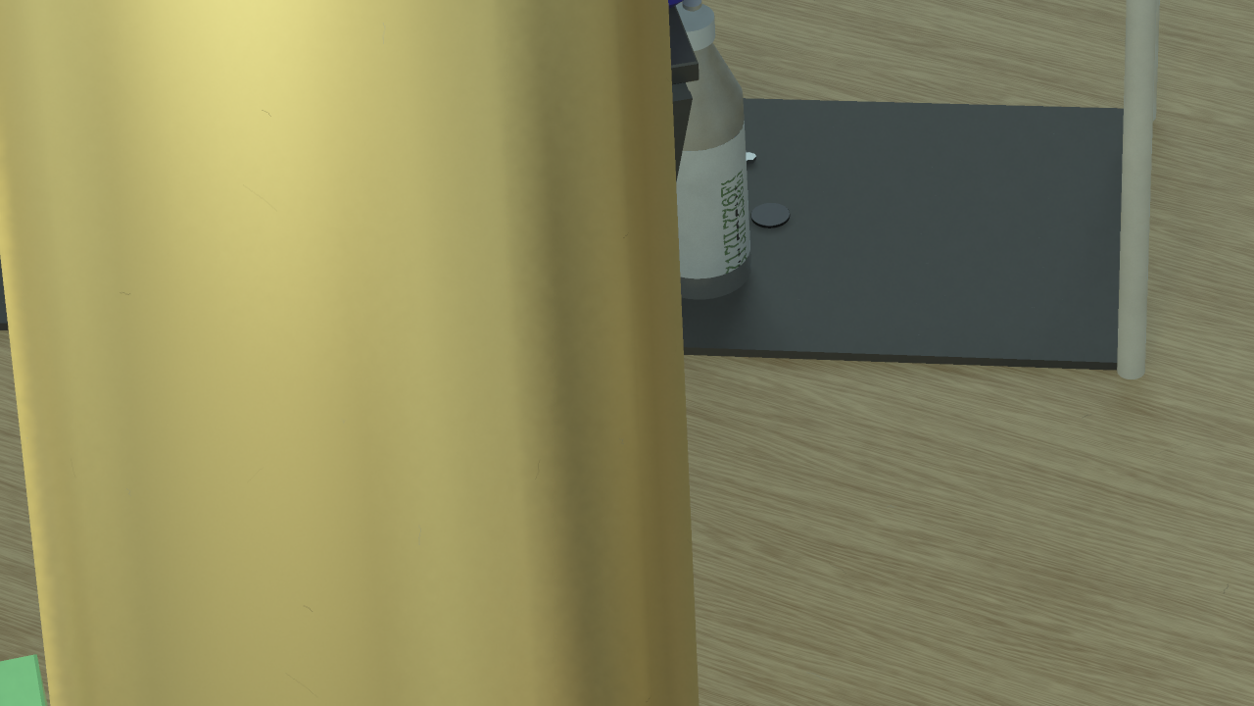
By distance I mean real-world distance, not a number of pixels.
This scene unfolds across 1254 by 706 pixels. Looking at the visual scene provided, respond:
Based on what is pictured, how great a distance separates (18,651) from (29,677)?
3.483 feet

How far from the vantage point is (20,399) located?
445 mm

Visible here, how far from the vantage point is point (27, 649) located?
199.4 centimetres

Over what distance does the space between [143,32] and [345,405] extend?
0.046m

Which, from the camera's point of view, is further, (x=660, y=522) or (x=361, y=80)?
(x=660, y=522)

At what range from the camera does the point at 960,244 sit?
221.3cm

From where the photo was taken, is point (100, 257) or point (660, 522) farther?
point (660, 522)

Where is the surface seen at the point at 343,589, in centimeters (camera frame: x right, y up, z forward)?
(-3.2, -2.6, 42.5)

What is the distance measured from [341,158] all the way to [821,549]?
1622 mm

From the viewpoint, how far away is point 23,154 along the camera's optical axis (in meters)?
0.426

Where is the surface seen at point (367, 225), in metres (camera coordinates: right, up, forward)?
(-0.028, 0.014, 0.410)

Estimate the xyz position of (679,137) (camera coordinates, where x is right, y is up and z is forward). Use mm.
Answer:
(13, 54, 962)

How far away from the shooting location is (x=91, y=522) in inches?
17.10

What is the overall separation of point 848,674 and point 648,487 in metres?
1.509

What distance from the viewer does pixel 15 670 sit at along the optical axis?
950mm

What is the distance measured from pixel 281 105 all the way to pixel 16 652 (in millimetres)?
1622

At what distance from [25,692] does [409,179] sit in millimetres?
557

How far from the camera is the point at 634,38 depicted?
1.401ft

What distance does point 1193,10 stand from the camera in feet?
7.873

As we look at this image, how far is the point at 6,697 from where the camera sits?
0.943m
